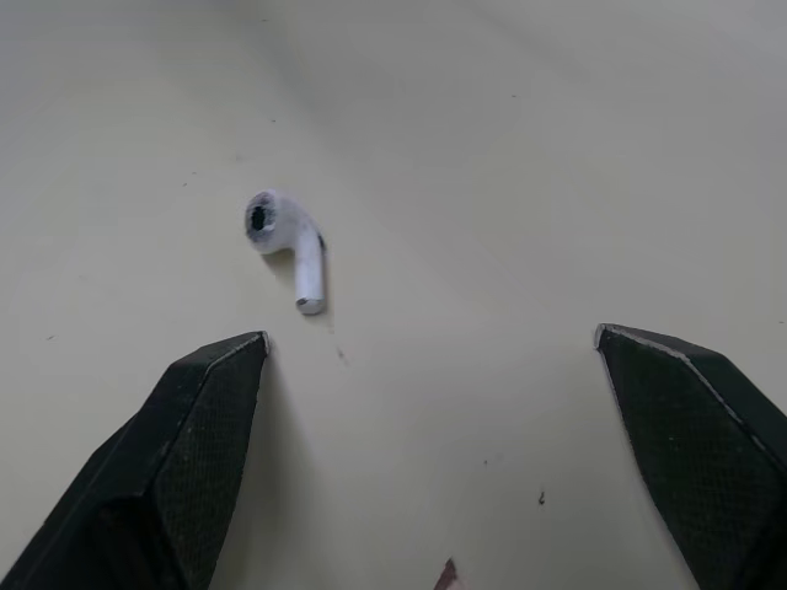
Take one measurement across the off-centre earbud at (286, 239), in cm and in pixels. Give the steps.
True size ≈ 2.7 cm
Endpoints: (256, 196), (326, 294)
Apparent size = √((326 − 256)² + (294 − 196)²) = 120 px
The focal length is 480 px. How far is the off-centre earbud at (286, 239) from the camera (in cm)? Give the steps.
Distance = focal length × true size ÷ apparent size = 480 × 2.7 ÷ 120 = 10.8 cm
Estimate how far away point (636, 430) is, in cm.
8.7
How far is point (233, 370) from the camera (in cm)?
8.2
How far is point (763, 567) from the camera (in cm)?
6.2
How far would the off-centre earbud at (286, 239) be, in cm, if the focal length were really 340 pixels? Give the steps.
Distance = focal length × true size ÷ apparent size = 340 × 2.7 ÷ 120 = 7.7 cm
